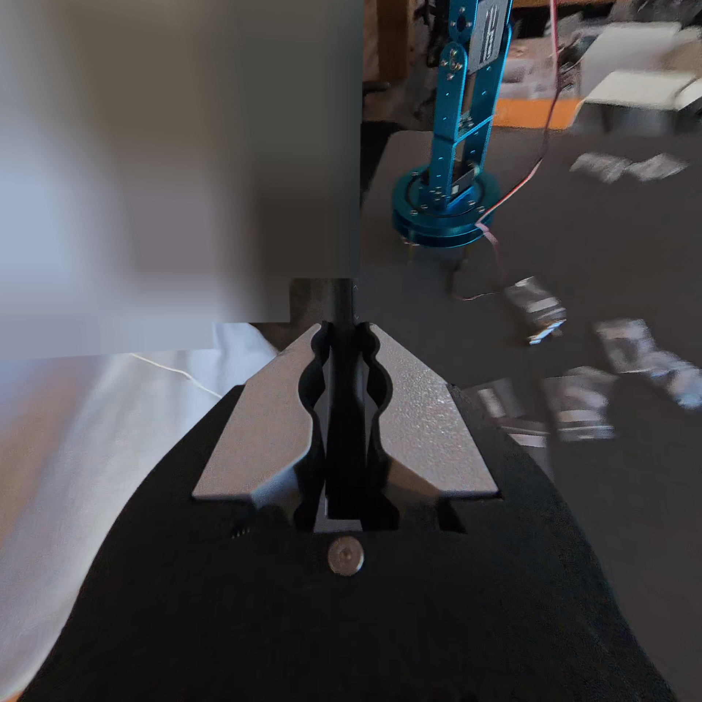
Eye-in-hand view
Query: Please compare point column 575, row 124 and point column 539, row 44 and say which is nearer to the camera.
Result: Point column 575, row 124.
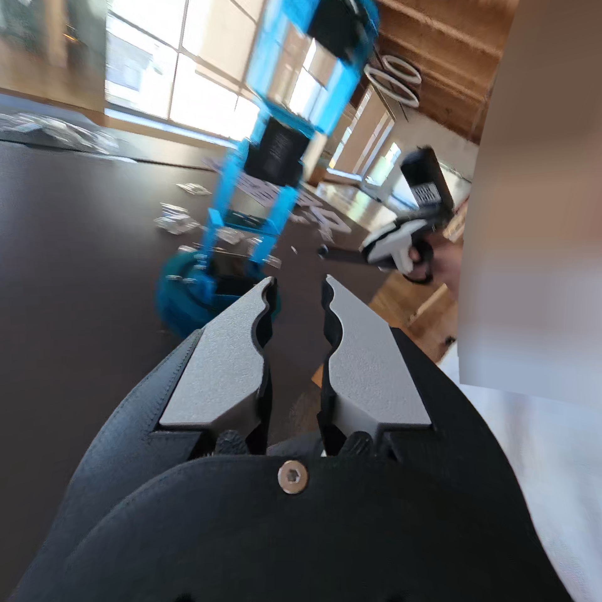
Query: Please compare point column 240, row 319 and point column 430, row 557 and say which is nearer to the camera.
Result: Point column 430, row 557.
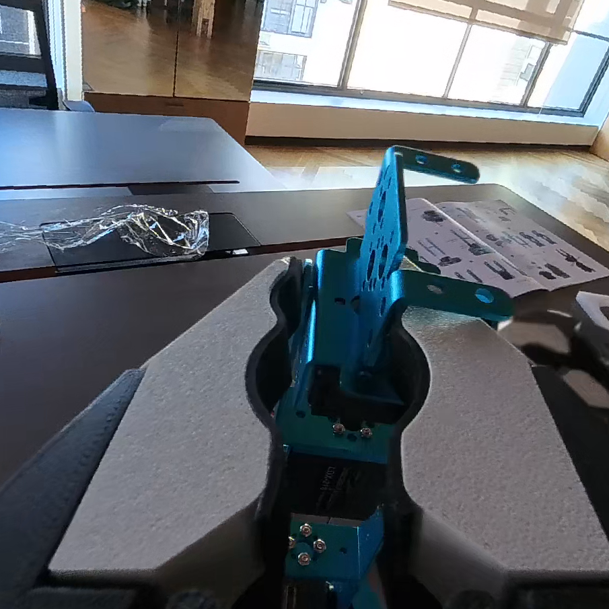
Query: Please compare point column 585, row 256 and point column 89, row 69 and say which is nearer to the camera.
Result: Point column 585, row 256.
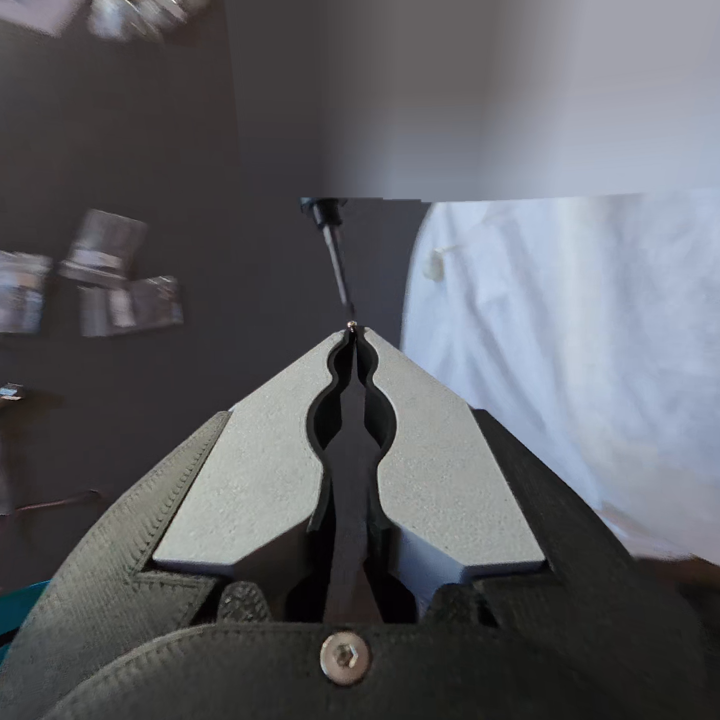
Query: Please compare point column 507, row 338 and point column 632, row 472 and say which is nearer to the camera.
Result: Point column 632, row 472.
